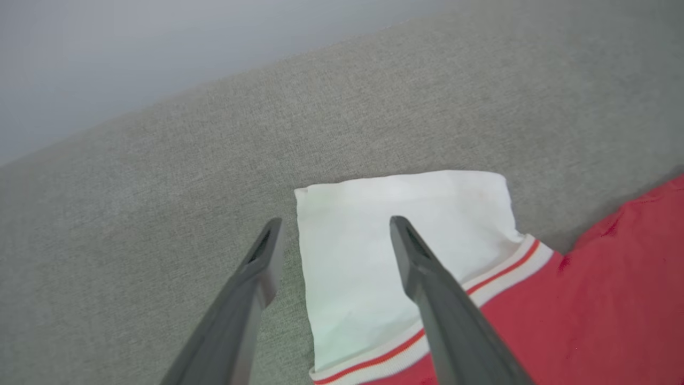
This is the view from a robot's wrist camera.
Is the spot at <257, 166> at less than 5 inches from the camera? Answer yes or no. no
What depth does the camera see the spot at <219, 207> at? (in inches) 8.2 inches, roughly.
Camera-to-spot at <539, 324> range? (in inches) Roughly 6.7 inches from the viewpoint.
